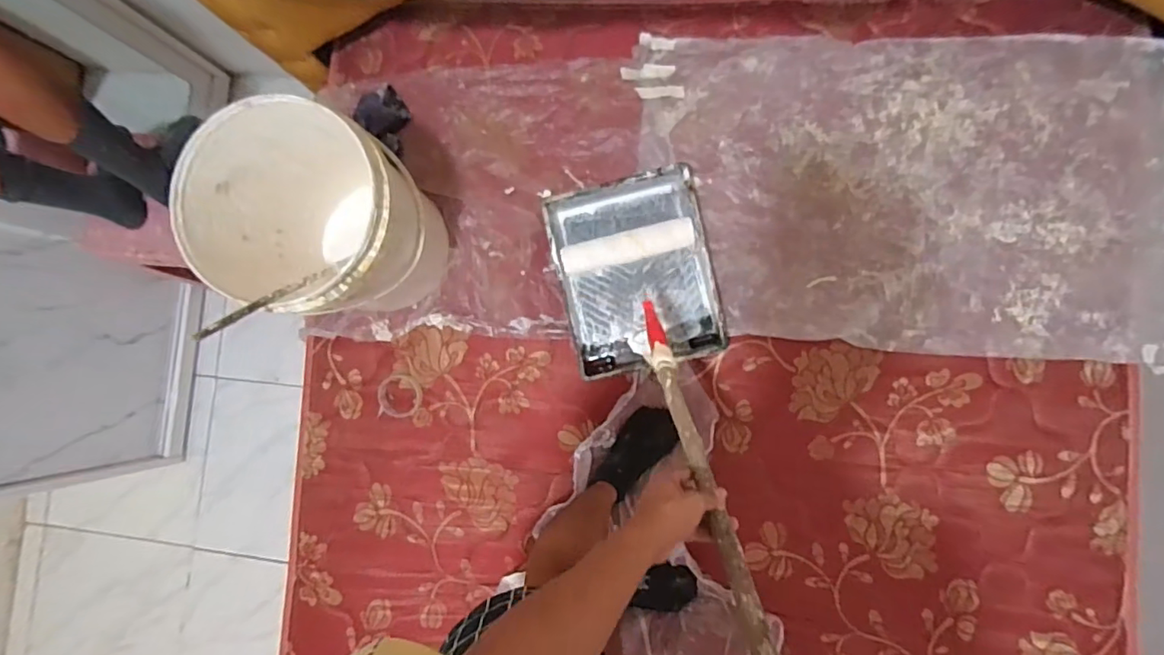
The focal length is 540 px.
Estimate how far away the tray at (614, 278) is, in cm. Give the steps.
Endpoints: (646, 171), (689, 359)
True span ≈ 36.5 cm
Span in the image = √((689 − 646)² + (359 − 171)²) = 193 px
Depth = focal length × true span / span in the image = 540 × 36.5 / 193 = 102.1 cm
